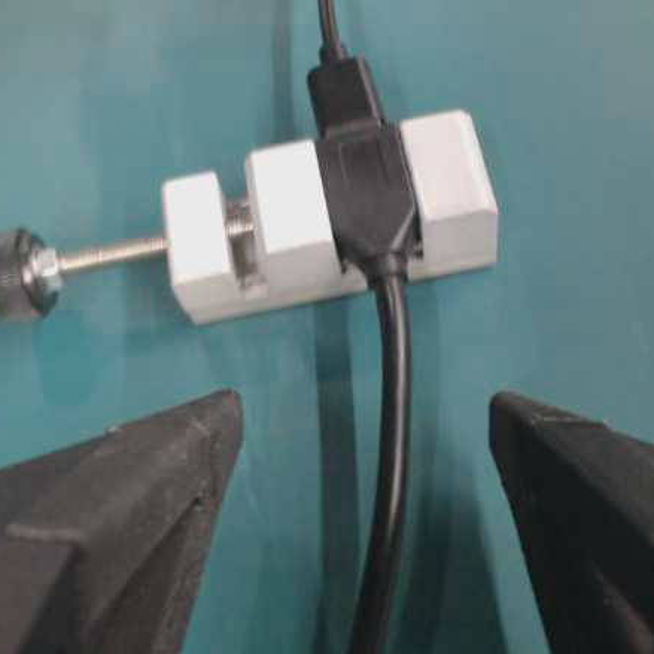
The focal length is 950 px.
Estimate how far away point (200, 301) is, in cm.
17.7
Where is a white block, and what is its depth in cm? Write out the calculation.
Position in the image: (458, 212)
Endpoints: (446, 112), (455, 272)
Size in pixels = √((455 − 446)² + (272 − 112)²) = 160 px
True size ≈ 2.9 cm
Distance = focal length × true size ÷ size in pixels = 950 × 2.9 ÷ 160 = 17.2 cm
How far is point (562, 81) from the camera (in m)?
0.211
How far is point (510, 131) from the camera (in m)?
0.207
